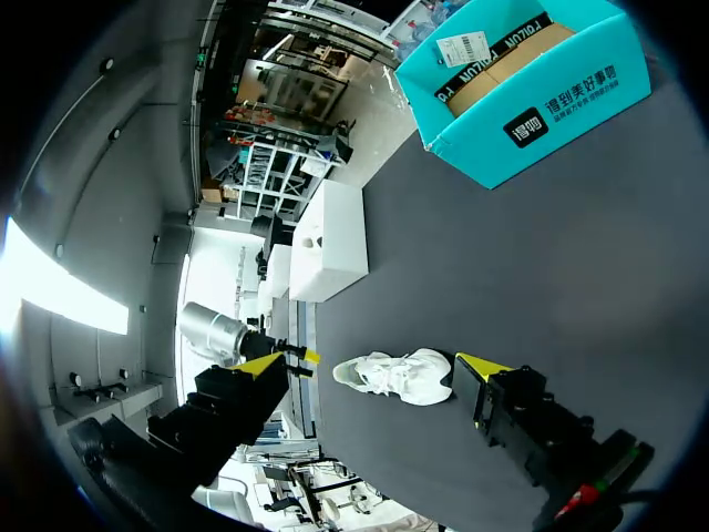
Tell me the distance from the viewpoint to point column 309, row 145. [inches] 116.3 in
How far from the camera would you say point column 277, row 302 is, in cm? 200.2 cm
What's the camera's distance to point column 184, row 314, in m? 0.450 m
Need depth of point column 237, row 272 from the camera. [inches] 147.3 in
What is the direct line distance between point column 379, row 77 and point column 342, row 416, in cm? 398.1 cm
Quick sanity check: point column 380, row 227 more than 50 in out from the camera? no
